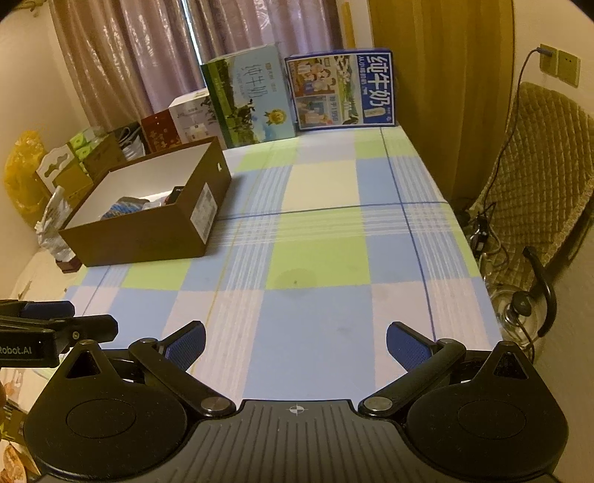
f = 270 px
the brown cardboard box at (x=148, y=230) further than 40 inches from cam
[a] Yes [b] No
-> b
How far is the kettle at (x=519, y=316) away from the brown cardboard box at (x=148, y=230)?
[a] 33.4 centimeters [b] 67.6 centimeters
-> b
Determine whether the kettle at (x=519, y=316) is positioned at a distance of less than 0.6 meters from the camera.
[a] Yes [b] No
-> a
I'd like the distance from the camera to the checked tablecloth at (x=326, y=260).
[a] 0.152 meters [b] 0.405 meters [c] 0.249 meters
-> b
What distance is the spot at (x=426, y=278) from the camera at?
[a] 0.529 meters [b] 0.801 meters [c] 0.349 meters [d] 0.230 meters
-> c
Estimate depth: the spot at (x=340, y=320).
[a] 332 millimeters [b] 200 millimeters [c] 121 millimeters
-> a
